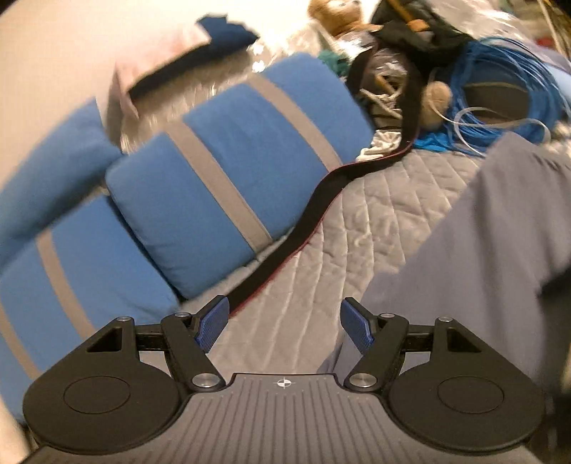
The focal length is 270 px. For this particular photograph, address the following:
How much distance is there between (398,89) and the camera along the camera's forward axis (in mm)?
520

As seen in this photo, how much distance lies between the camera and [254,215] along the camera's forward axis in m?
0.497

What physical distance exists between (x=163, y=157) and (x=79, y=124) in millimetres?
345

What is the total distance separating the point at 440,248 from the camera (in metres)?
0.252

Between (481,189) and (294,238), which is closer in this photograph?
(481,189)

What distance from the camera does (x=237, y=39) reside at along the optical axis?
50.9cm

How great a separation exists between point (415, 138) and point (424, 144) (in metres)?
0.024

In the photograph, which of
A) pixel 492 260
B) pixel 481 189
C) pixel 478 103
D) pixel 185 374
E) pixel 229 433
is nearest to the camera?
pixel 229 433

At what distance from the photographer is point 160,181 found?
0.456 meters

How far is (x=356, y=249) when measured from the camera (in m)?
0.386

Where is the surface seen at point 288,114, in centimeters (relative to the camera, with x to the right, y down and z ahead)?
(0.9, -26.3, 51.3)

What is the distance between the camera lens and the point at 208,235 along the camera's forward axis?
0.476 metres

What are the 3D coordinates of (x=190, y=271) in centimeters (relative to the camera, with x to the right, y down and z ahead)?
(-17.5, 5.6, 47.5)

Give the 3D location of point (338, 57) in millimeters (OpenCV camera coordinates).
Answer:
(144, -484, 571)

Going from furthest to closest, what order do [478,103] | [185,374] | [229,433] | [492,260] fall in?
[478,103]
[492,260]
[185,374]
[229,433]

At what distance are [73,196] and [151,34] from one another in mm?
549

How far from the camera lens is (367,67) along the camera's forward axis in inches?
20.31

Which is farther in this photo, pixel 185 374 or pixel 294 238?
pixel 294 238

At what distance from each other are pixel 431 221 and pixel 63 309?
0.664m

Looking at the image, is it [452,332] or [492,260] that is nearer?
[452,332]

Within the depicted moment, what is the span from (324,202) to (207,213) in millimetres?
216

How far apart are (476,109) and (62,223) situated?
0.940 metres

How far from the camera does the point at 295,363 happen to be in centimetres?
27.5
